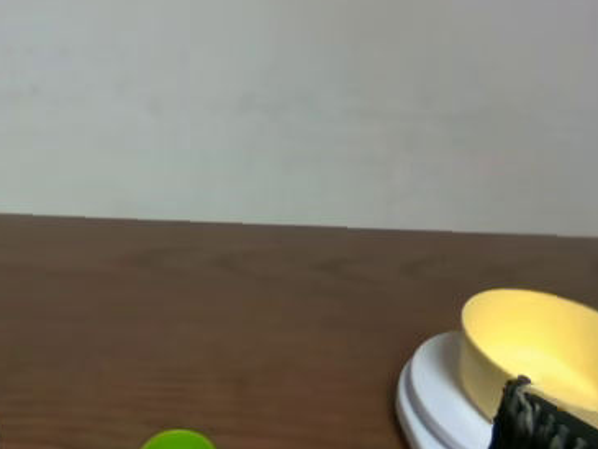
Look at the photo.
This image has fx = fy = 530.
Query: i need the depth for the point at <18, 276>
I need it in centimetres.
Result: approx. 47 centimetres
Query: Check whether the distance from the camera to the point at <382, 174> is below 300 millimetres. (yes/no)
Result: no
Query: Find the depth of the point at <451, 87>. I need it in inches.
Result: approx. 25 inches
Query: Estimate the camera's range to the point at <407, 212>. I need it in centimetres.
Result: approx. 68 centimetres
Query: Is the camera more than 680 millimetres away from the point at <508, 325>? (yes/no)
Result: no
